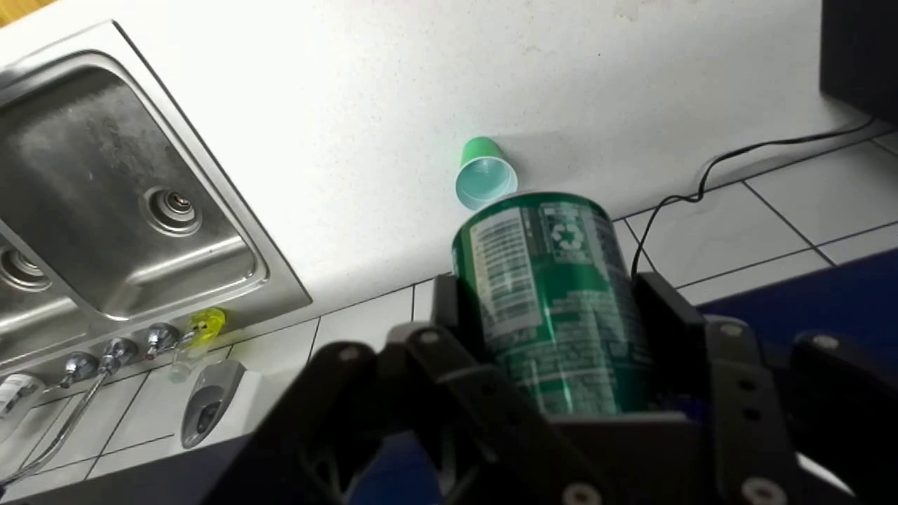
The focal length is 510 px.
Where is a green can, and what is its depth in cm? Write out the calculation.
Location: (541, 268)
Endpoints: (483, 334), (629, 287)
Size in the image = √((629 - 483)² + (334 - 287)²) = 153 px
Real size ≈ 4.4 cm
Distance from the camera = focal length · real size / size in the image = 510 · 4.4 / 153 = 14.7 cm
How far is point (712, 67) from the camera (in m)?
0.767
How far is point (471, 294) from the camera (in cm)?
15.1
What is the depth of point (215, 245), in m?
1.041
